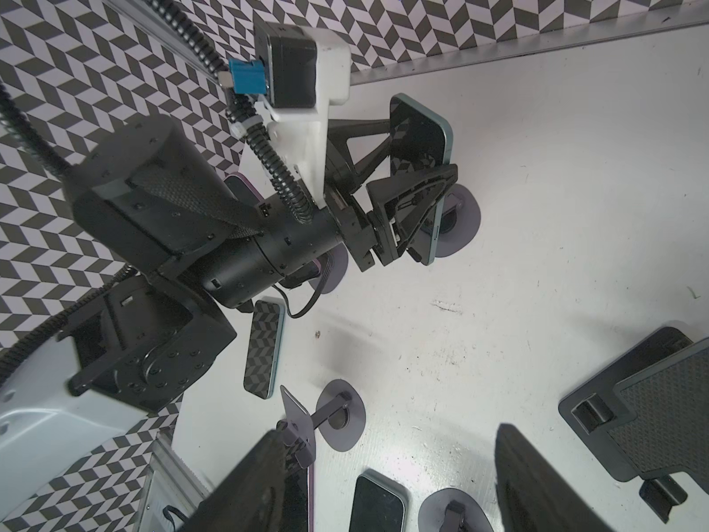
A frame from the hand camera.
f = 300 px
Compare point column 403, row 80 with point column 407, row 395: which one is closer to the camera? Answer in JSON. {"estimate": "point column 407, row 395"}
Compare point column 181, row 252 with point column 502, row 158: which one is closer to the camera? Answer in JSON. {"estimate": "point column 181, row 252"}
Compare point column 580, row 54 with point column 661, row 72: which one is closer to the camera? Answer in JSON. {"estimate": "point column 661, row 72"}
I'd like to know the distance between point column 407, row 395 and the phone stand at column 464, row 230. Answer in centimetres. Answer in JSON. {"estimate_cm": 19.6}
Need depth of the phone stand at column 464, row 230 from the camera. Answer in centimetres. Answer in JSON. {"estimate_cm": 35.0}
How distant is point column 580, row 54 from point column 502, row 158 in centimetres? Answer in JSON. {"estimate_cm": 12.5}
